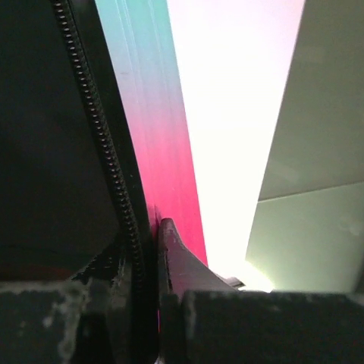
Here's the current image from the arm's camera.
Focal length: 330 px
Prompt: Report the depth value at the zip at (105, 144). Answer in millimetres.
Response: 97 mm

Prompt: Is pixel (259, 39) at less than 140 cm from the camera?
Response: yes

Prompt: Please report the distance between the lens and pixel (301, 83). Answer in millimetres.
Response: 924 mm

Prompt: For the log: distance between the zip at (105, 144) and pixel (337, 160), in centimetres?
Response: 119.3 cm

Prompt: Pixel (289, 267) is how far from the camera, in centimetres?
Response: 128.5 cm

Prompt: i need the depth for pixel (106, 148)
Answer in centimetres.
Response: 9.7 cm

